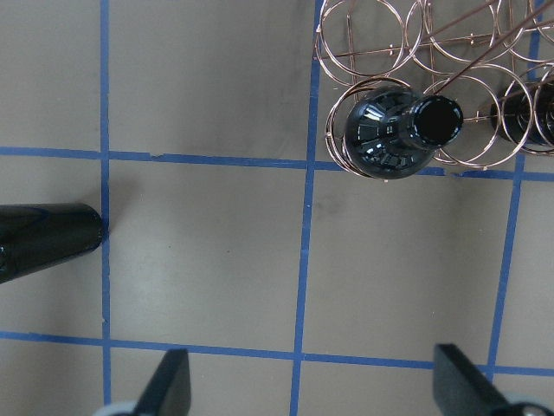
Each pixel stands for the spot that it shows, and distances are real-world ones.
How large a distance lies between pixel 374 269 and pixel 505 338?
0.18 metres

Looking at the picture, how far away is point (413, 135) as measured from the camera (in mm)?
211

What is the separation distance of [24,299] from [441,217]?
0.53 metres

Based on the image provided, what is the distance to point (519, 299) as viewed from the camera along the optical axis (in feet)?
1.56

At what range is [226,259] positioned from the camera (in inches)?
19.15

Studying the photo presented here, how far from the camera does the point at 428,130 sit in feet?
0.68

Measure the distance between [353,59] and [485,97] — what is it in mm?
152

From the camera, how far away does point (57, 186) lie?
48.3 centimetres

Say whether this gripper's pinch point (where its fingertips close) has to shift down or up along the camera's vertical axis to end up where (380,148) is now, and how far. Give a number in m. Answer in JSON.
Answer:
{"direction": "up", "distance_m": 0.100}

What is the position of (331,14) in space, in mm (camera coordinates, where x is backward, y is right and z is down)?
(-440, 55, -210)

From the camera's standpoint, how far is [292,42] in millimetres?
446

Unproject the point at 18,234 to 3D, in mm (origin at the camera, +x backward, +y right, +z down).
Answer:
(-346, -229, 25)

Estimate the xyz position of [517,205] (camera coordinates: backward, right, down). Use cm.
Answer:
(-46.0, 27.1, 0.0)

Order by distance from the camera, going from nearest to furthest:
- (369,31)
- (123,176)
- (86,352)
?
(369,31) → (123,176) → (86,352)

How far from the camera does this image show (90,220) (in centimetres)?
45.9

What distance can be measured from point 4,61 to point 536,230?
651mm

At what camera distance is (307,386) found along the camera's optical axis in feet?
1.66

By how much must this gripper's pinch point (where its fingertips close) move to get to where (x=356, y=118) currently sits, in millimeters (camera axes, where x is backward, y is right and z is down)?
(-142, 45, -126)

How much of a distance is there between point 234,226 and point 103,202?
0.16m

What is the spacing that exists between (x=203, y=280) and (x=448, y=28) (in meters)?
0.40

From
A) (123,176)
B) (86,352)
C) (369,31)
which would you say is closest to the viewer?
(369,31)

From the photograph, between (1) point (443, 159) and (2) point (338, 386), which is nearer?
(1) point (443, 159)

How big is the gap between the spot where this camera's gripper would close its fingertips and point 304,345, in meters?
0.36

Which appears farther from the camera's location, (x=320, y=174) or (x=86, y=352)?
(x=86, y=352)

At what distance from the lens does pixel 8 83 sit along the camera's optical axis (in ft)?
1.54

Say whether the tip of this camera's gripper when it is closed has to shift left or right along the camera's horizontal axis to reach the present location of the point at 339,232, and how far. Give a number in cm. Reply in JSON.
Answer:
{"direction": "right", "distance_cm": 5.7}
